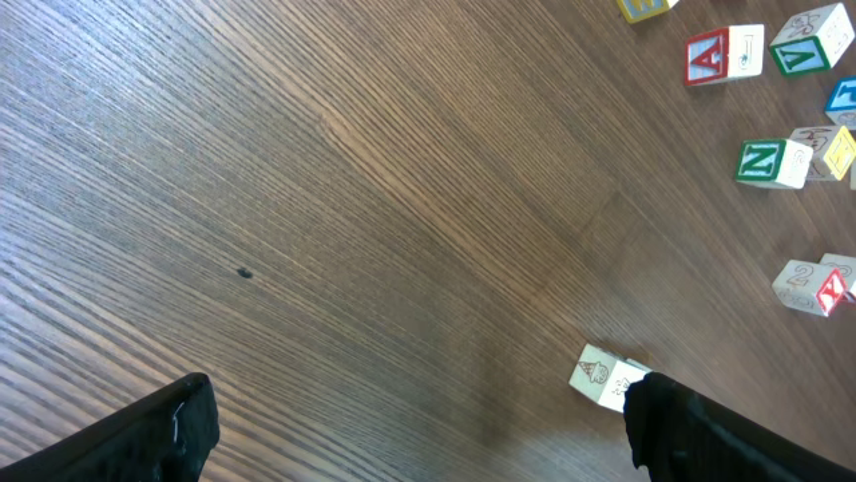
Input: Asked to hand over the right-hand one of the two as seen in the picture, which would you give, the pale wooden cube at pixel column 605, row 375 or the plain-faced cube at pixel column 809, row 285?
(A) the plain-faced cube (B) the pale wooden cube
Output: A
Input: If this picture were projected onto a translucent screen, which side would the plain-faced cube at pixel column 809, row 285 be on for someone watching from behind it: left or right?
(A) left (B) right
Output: A
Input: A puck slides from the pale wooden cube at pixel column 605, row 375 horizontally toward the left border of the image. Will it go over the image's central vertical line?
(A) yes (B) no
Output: A
